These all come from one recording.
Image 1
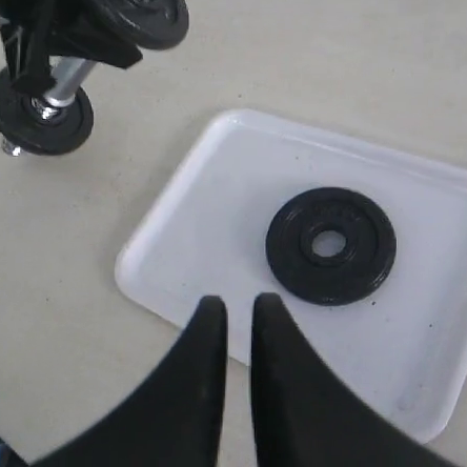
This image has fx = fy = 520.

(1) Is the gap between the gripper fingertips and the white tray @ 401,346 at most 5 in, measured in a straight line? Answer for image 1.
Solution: no
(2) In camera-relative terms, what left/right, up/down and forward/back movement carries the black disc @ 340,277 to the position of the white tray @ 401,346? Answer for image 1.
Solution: right 1.4 in, down 1.6 in and back 0.8 in
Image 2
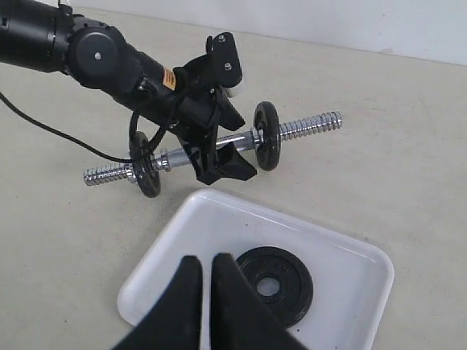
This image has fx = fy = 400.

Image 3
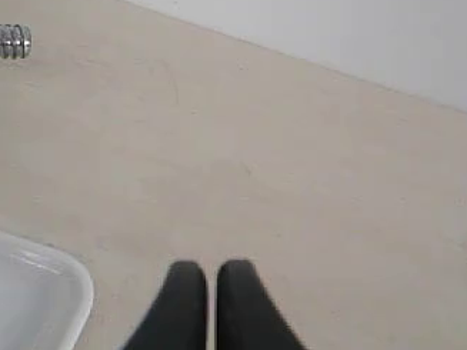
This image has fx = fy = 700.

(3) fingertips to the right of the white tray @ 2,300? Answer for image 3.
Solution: yes
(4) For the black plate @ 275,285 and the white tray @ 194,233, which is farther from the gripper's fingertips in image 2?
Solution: the white tray
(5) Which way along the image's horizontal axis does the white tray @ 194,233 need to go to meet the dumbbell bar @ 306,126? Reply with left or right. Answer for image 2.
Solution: right
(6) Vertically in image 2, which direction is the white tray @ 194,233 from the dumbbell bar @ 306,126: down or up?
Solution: down
